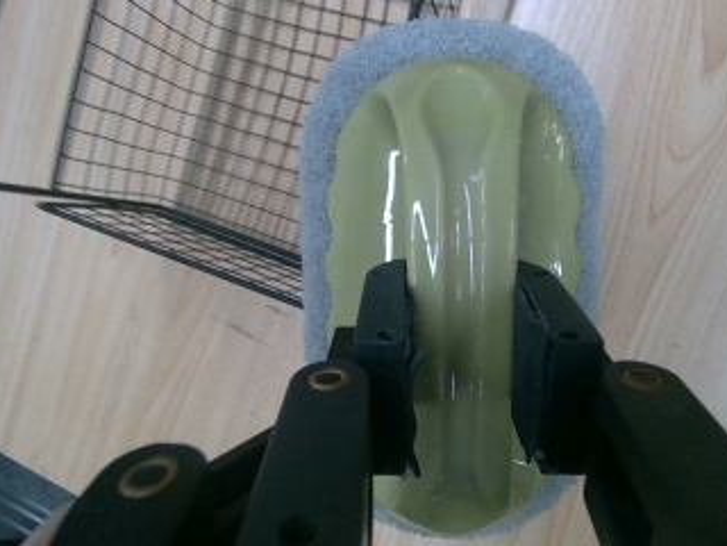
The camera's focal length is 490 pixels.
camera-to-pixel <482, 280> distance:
3.5 in
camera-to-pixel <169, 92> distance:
12.1 in
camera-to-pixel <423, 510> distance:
3.7 in
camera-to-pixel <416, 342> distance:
3.5 in
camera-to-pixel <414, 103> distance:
3.6 in
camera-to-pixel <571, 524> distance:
9.4 in
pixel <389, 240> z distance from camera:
4.2 in
